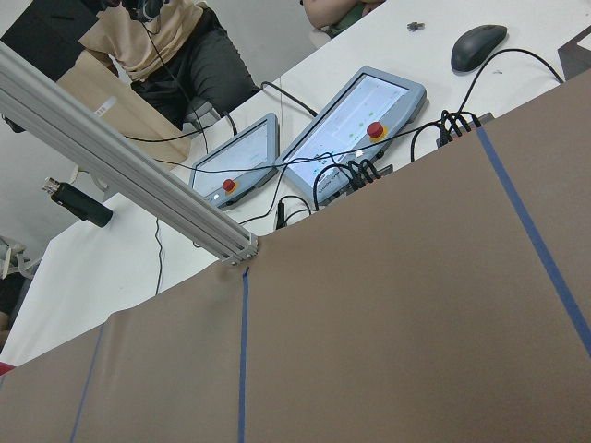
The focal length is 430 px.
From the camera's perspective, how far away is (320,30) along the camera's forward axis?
1.516 meters

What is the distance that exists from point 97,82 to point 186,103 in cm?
50.9

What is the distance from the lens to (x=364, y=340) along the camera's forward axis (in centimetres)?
49.7

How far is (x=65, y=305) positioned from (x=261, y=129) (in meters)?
0.824

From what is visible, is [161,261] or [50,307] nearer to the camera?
[161,261]

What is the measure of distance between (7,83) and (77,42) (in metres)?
0.758

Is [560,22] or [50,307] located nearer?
[560,22]

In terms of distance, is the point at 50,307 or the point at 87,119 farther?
the point at 50,307

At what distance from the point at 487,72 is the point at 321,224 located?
1.352ft

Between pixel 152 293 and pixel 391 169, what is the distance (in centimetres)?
65.3

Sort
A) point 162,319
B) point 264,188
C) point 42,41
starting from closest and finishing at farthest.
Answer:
1. point 162,319
2. point 264,188
3. point 42,41

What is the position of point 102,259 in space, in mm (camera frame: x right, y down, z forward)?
(-604, 123, 1324)

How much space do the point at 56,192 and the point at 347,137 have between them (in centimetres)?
99.7

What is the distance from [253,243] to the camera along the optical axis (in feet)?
2.247

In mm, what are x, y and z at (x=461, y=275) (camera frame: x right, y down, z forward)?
(179, 60, 466)

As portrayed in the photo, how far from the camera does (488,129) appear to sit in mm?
547

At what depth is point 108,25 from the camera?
148.1 centimetres

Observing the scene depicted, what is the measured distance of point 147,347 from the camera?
2.456 ft

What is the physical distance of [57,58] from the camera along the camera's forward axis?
3.572 ft

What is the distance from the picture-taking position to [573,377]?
0.356 metres

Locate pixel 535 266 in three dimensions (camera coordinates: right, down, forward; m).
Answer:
(0.237, 0.046, 0.424)

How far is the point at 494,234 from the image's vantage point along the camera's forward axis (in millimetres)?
468

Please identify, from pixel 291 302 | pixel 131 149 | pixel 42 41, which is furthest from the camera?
pixel 42 41
